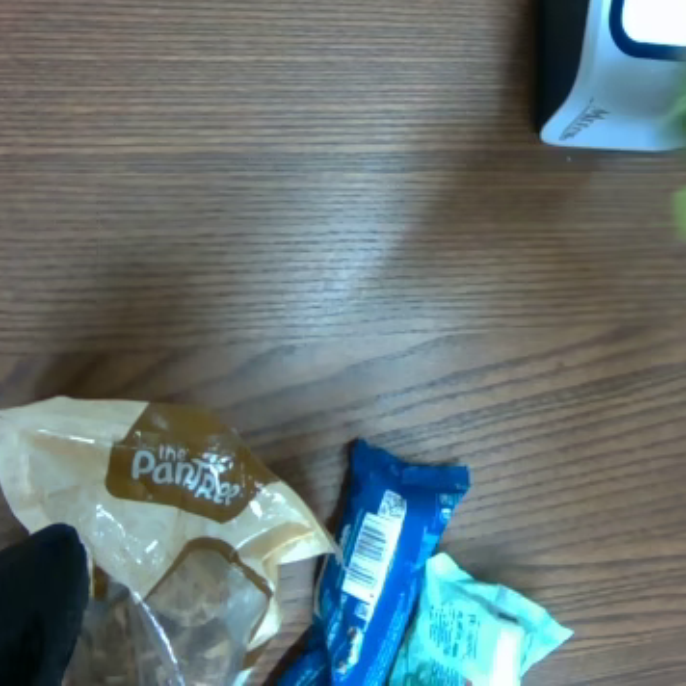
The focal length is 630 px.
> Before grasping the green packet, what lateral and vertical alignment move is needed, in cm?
3.5 centimeters right, then 17.2 centimeters down.
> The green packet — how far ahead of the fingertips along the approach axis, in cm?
12.5 centimeters.
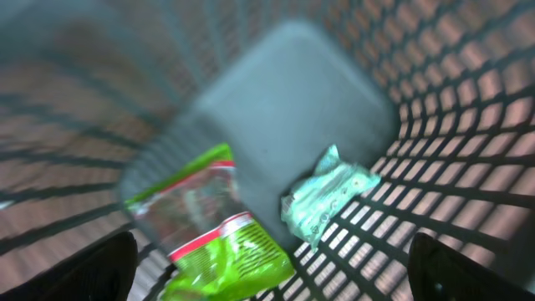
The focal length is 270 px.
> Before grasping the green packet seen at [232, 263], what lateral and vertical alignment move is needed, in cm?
3.8 centimeters left, then 16.1 centimeters down.
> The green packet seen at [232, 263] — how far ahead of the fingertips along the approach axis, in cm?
13.5 centimeters.
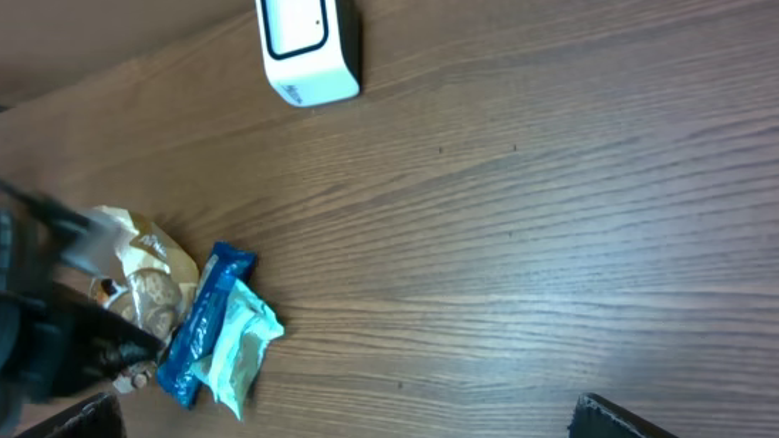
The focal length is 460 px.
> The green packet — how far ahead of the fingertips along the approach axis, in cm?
29.0 centimeters.
